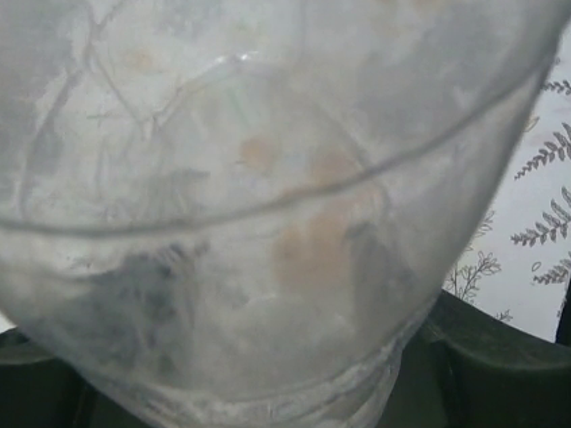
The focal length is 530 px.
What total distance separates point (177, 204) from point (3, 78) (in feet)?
0.393

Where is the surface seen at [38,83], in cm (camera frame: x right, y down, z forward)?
(-12.8, -6.8, 26.9)

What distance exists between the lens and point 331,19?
0.845 ft

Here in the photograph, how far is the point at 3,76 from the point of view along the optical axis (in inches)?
10.65

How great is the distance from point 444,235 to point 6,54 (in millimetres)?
242

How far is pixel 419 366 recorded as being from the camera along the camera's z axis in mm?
84

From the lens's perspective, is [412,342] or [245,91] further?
[245,91]

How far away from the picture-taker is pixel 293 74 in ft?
0.840

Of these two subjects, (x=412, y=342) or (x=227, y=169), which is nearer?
(x=412, y=342)

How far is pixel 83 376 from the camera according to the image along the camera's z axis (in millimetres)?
77

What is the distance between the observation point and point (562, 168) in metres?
0.241

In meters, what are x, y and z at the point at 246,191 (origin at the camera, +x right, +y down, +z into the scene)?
(-0.018, -0.011, 0.248)

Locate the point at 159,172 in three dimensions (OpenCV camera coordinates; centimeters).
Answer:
(-6.0, -2.0, 25.2)

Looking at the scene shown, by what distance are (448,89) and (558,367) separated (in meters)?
0.220

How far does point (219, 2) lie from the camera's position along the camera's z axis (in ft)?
0.856

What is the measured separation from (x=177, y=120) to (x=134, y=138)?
0.023 m

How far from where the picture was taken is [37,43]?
10.71 inches

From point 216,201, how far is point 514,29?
0.539 ft

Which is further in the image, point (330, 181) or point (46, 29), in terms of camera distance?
point (46, 29)

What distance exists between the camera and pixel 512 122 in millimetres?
248

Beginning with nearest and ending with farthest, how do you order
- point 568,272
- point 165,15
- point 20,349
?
point 20,349, point 568,272, point 165,15

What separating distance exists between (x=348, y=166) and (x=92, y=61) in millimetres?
142

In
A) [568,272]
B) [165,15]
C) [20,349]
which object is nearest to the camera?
[20,349]
